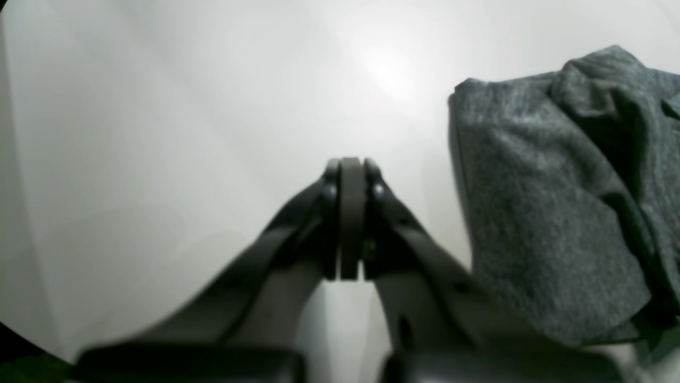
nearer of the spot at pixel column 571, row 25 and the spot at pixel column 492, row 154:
The spot at pixel column 492, row 154
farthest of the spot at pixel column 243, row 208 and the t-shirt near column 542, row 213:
The spot at pixel column 243, row 208
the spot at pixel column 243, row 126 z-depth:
190 millimetres
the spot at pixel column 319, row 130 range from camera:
190 millimetres
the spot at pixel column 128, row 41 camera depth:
196 millimetres
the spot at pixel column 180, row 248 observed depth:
178 millimetres
